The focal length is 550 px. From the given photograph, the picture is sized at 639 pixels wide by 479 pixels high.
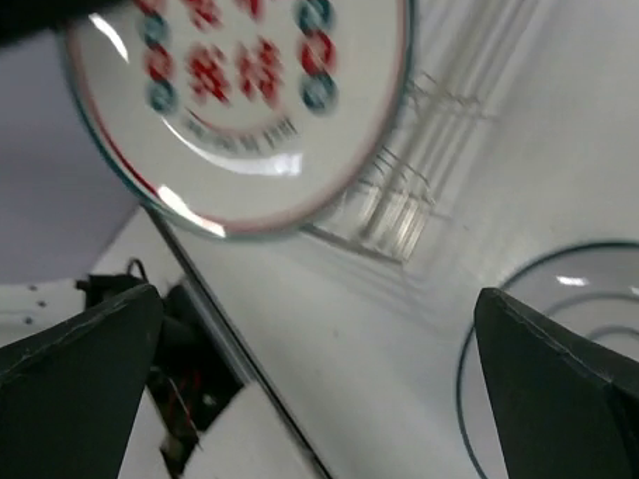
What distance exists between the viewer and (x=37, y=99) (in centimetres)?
70.2

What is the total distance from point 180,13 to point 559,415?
24.8 centimetres

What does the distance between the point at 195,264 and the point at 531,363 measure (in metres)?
0.647

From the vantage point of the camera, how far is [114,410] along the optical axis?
122mm

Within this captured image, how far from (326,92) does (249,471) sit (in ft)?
1.344

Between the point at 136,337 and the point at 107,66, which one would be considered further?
the point at 107,66

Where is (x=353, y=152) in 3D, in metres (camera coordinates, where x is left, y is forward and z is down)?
(-0.015, 0.246, -0.039)

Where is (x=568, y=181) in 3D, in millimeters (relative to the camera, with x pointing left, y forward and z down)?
(-206, 447, -48)

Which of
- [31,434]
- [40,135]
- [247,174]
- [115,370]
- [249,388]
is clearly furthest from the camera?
[40,135]

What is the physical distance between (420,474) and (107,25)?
1.242 ft

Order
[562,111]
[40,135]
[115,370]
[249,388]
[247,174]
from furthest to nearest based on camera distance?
[40,135], [249,388], [562,111], [247,174], [115,370]

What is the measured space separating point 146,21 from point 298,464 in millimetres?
389

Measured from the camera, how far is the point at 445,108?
56.0 centimetres

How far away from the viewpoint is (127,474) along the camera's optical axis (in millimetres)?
646

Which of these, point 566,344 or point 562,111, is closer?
point 566,344

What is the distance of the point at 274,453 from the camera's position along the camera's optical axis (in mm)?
519

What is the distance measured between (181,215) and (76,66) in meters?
0.100

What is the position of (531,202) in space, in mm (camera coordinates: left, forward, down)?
(-180, 461, -31)

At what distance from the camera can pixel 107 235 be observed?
85.1 centimetres

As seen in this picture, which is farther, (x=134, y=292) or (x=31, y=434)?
(x=134, y=292)

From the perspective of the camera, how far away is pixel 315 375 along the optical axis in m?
0.532

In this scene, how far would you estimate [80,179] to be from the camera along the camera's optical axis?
784 millimetres

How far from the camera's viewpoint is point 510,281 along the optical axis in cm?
43.1
